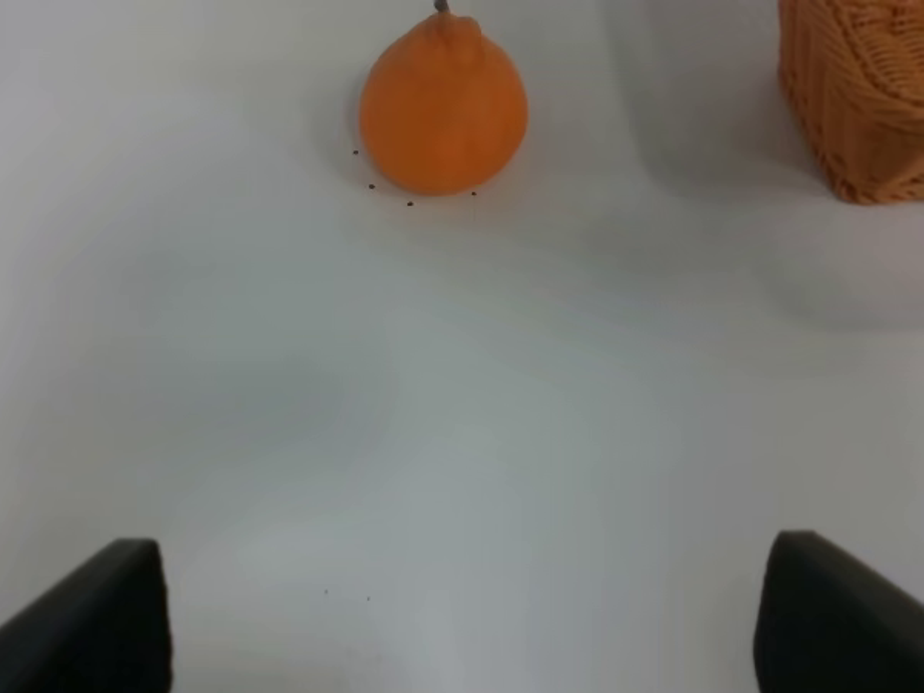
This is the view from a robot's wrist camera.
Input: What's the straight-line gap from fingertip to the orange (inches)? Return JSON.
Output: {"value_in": 13.5}
